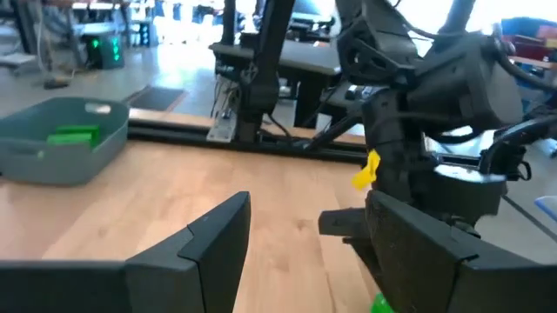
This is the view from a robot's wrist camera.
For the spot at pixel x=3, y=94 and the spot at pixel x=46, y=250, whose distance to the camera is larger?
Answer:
spot at pixel x=3, y=94
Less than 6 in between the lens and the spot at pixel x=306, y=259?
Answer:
no
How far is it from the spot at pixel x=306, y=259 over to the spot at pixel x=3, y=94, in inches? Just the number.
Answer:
146.9
